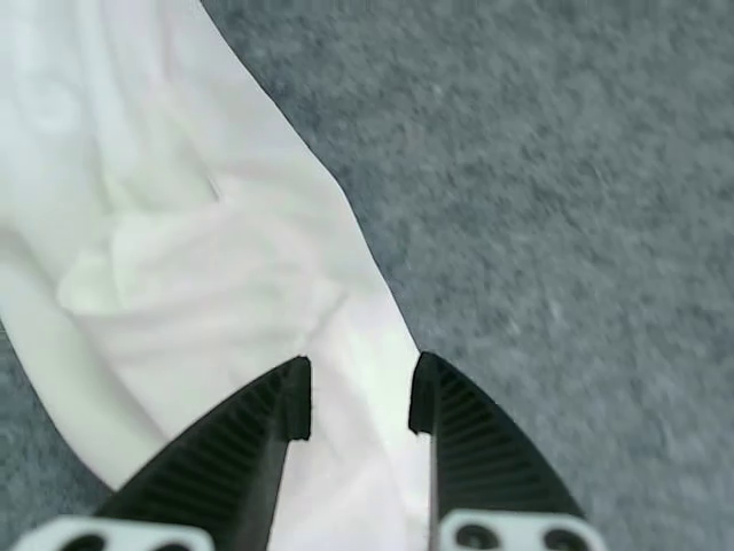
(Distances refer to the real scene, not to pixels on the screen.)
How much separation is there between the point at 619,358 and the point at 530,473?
11.3cm

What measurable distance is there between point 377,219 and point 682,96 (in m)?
0.12

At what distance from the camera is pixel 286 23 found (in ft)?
0.64

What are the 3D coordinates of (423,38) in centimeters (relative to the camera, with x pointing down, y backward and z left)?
(-8.4, -19.0, -2.4)

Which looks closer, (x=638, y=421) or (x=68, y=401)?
(x=68, y=401)

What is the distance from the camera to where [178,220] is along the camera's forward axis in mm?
160

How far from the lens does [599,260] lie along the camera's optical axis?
0.608 ft

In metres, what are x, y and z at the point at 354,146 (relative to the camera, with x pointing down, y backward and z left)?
(-0.045, -0.189, 0.001)

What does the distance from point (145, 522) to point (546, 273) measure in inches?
5.97

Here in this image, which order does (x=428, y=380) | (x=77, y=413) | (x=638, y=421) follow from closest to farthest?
(x=428, y=380) < (x=77, y=413) < (x=638, y=421)

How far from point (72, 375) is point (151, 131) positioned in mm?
79

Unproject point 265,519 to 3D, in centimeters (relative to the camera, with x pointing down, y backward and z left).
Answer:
(4.6, -9.7, 1.7)

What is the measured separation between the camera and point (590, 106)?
0.624 ft

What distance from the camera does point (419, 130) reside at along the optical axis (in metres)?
0.19

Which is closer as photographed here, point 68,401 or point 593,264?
point 68,401

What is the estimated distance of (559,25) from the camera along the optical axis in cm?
19.2

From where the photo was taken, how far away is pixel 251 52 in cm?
19.5

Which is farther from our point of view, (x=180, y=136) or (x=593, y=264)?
(x=593, y=264)

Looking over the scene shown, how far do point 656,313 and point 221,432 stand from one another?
15.6 centimetres

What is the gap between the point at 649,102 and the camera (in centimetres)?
19.0

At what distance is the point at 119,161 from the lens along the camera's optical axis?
0.16m

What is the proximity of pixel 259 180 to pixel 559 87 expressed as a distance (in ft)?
0.38

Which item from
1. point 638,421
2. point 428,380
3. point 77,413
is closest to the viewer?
point 428,380
